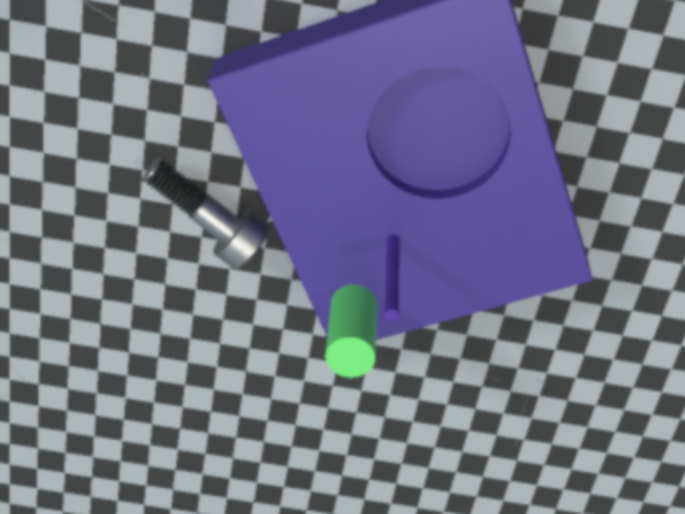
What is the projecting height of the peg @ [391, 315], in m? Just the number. 0.042
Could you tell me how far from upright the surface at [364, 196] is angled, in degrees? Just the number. 90
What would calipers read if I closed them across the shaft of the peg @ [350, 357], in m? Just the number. 0.015
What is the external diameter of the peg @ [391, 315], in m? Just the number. 0.004
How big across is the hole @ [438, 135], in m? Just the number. 0.043
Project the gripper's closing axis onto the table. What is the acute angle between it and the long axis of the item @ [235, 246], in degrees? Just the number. 42
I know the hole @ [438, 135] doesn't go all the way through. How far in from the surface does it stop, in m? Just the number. 0.006
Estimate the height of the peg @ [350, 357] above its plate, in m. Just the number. 0.029
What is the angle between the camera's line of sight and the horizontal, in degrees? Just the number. 58
